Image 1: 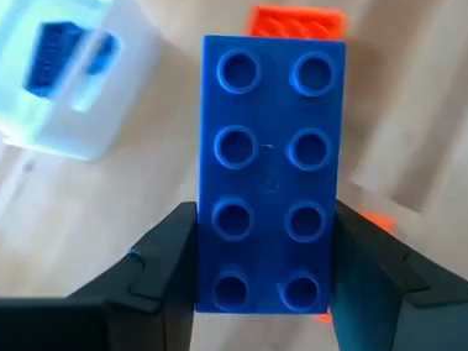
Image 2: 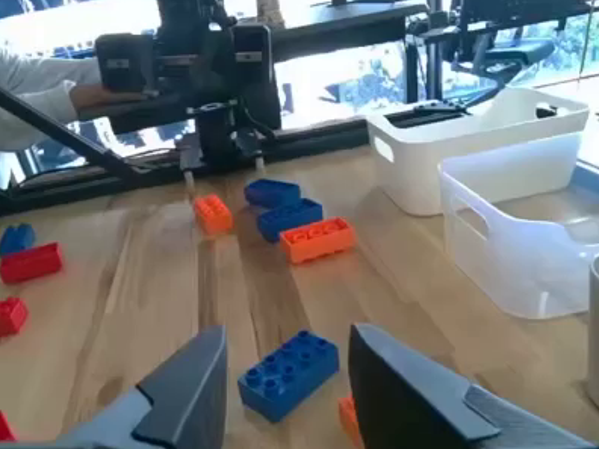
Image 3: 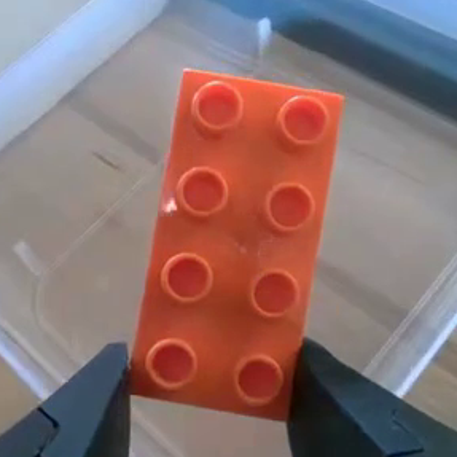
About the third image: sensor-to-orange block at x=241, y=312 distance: 4 in.
